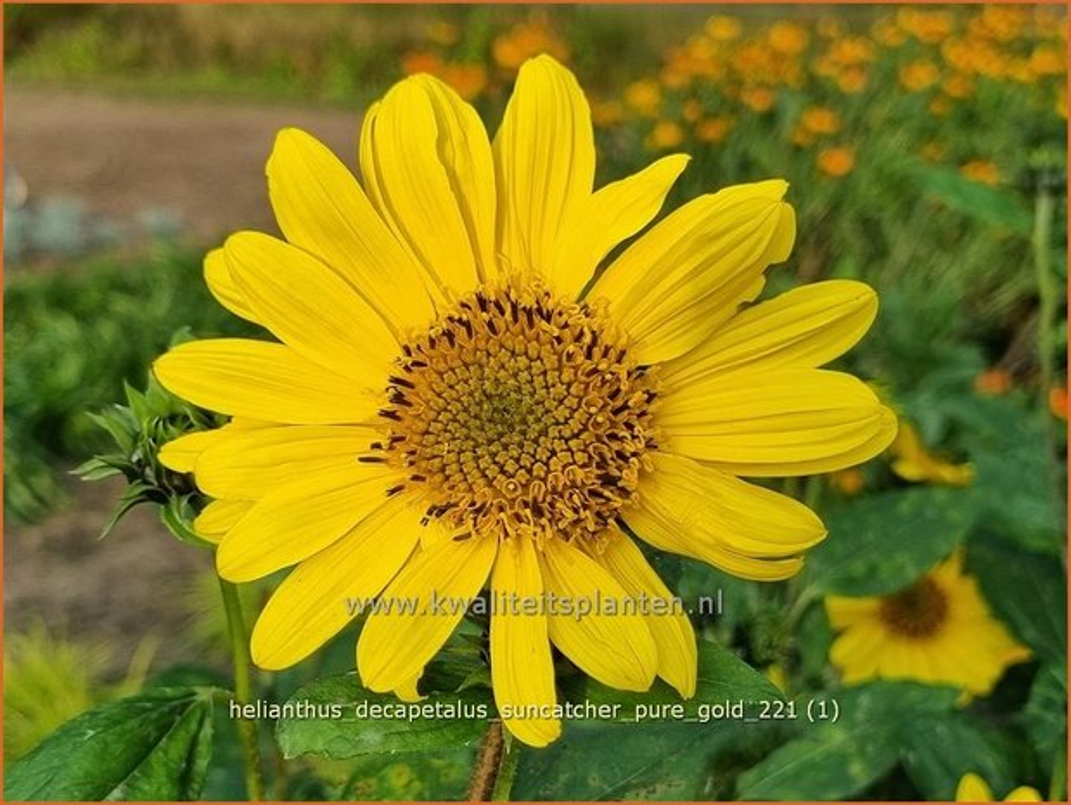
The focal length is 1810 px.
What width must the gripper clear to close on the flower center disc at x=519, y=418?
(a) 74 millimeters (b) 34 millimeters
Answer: (b) 34 millimeters
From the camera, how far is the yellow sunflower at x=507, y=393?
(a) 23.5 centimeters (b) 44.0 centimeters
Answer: (a) 23.5 centimeters
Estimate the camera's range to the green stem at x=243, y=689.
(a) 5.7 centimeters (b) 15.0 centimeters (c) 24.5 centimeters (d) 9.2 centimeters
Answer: (c) 24.5 centimeters
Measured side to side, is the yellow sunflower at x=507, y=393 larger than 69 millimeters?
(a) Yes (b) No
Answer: (a) Yes
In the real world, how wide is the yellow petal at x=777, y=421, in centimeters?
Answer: 1.3 centimeters
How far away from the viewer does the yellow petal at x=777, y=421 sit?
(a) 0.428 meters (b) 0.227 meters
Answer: (b) 0.227 meters
